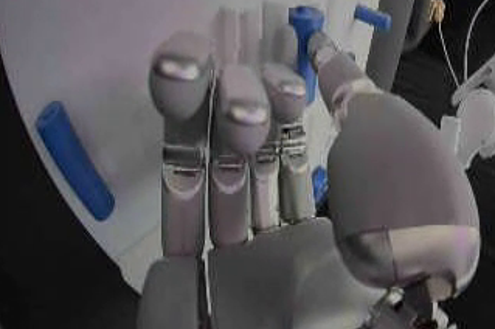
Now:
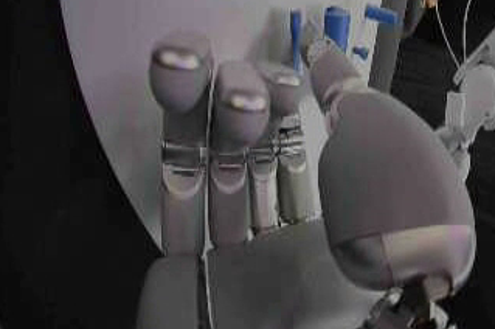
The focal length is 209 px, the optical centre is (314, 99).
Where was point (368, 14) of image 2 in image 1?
[358, 16]
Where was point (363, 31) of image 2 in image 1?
[351, 34]
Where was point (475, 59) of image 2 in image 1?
[476, 81]
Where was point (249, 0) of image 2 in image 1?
out of view
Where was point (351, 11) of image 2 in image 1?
[338, 10]
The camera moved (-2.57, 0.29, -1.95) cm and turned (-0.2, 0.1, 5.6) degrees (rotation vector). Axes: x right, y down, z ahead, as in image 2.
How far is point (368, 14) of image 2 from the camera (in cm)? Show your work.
In image 1: (358, 16)
Lens distortion: too large to triangulate
Estimated depth ≈ 25.7 cm
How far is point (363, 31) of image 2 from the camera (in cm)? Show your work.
In image 1: (351, 34)
Lens distortion: too large to triangulate
Estimated depth ≈ 29.5 cm
